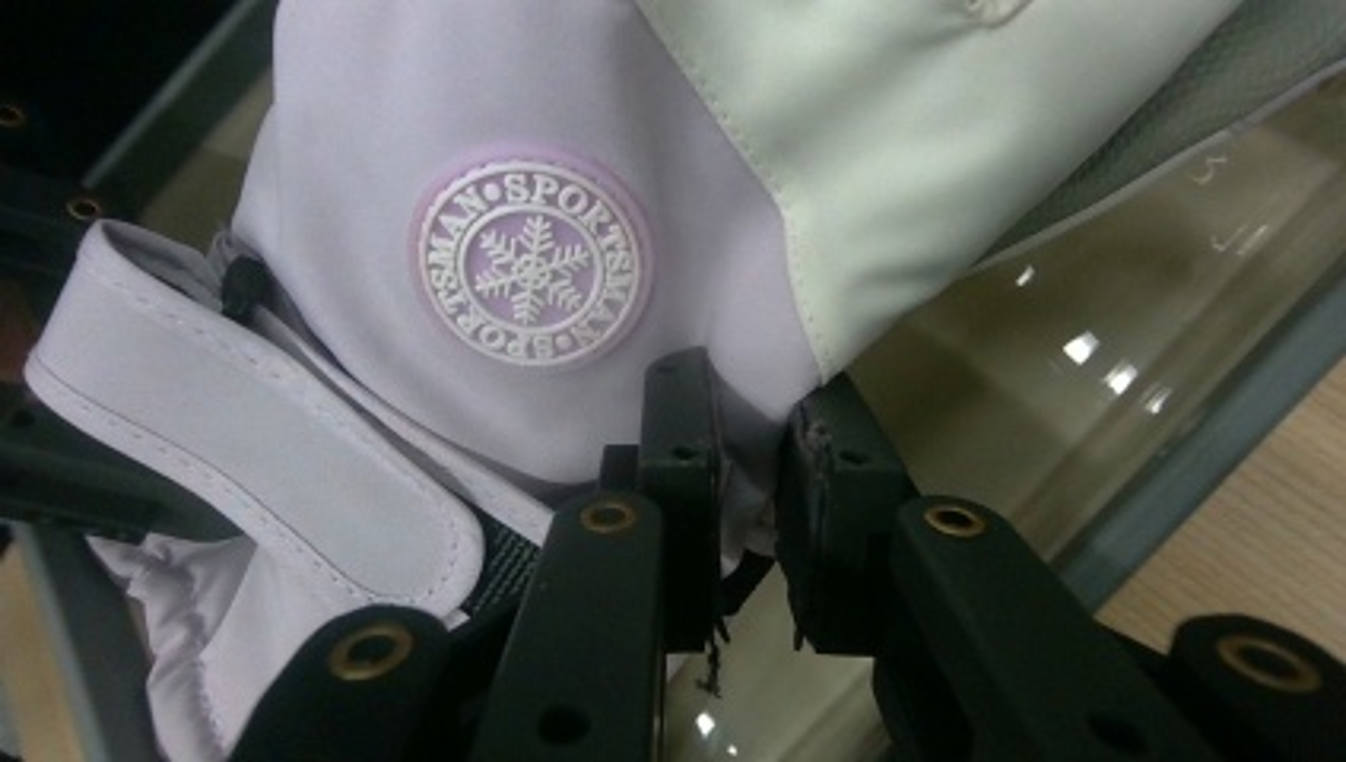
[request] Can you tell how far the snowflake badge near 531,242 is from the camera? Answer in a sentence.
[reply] From the lens, the snowflake badge near 531,242 is about 92 millimeters away.
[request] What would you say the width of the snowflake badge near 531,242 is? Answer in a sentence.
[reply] The snowflake badge near 531,242 is approximately 31 millimeters in width.
